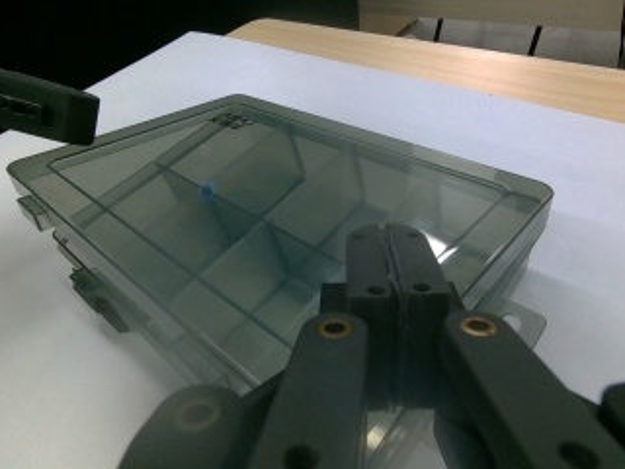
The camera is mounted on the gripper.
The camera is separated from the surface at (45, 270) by 27.1 cm.
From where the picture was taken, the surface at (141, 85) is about 44.2 cm away.
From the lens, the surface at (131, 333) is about 21.9 cm away.
